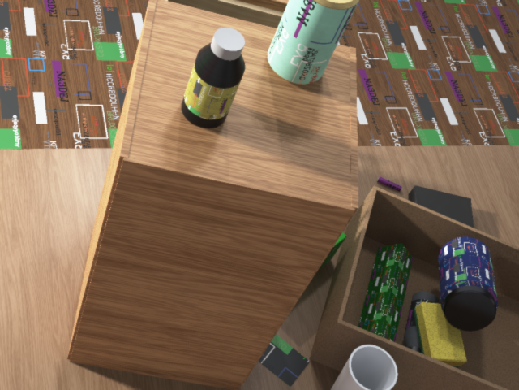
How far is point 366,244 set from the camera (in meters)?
1.474

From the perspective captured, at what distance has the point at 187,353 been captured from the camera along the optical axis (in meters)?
1.176

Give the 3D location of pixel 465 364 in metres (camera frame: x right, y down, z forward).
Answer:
(0.321, 0.264, 1.392)

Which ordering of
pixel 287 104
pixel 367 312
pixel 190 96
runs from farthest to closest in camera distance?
pixel 367 312 → pixel 287 104 → pixel 190 96

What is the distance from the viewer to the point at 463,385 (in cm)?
126.0

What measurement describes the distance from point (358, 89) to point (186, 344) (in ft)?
5.868

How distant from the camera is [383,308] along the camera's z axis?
1344 mm

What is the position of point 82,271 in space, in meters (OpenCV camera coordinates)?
(-0.258, 0.112, 1.300)

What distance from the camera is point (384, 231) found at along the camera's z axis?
1458 mm

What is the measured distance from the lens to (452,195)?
5.098 ft

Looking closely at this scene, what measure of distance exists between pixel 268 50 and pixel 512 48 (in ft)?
7.747

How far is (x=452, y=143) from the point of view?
279.8 cm

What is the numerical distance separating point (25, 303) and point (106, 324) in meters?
0.182

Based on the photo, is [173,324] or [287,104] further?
[173,324]

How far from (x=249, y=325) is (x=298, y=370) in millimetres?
232

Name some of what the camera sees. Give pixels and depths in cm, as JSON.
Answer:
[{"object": "card", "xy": [283, 361], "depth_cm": 130.8}, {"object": "bottle", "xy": [214, 80], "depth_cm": 85.1}]

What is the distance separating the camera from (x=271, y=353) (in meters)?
1.310

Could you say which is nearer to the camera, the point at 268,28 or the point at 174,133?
the point at 174,133
